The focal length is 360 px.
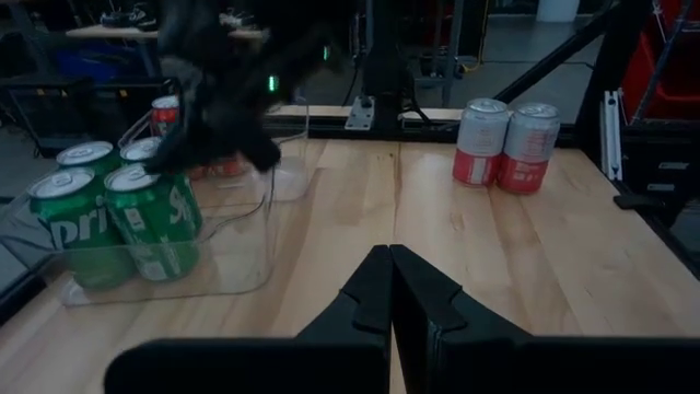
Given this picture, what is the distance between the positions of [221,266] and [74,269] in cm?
13.9

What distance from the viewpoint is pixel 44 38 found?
2844 millimetres

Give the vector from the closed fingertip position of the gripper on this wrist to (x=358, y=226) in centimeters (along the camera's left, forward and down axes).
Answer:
(0.2, 37.4, 1.4)

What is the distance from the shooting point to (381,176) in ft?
1.947

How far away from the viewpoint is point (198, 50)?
0.273 m

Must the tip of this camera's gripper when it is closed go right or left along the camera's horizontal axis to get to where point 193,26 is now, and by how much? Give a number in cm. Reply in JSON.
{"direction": "left", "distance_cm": 13.0}

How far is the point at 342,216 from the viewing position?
1.653 feet

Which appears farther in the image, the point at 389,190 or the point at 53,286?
the point at 389,190

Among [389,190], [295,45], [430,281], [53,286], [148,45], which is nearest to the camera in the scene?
[430,281]

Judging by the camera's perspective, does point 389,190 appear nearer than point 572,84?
Yes

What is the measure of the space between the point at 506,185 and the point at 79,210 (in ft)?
1.754

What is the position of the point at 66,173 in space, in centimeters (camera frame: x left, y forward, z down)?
(29.7, 36.3, -2.9)

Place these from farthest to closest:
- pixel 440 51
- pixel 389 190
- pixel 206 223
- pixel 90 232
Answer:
pixel 440 51, pixel 389 190, pixel 206 223, pixel 90 232

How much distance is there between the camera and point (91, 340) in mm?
343

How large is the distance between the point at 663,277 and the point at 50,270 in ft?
2.169

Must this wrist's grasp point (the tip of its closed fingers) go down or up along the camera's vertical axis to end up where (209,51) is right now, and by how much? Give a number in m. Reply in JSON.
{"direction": "up", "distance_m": 0.137}

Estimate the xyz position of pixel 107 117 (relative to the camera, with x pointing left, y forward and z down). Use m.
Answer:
(1.766, 2.532, -0.605)

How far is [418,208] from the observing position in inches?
20.29

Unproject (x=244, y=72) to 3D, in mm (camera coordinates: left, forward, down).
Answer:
(93, 305, -111)

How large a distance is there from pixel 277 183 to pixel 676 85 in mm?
1703

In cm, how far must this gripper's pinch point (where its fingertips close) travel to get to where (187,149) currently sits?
25.9

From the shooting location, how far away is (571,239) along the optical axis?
17.81 inches

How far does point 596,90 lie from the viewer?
61.4cm

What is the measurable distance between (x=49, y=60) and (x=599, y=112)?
379.4cm

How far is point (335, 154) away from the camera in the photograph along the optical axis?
66.3 cm

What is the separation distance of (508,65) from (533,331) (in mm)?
4499

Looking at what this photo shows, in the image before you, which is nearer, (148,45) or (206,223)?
(206,223)
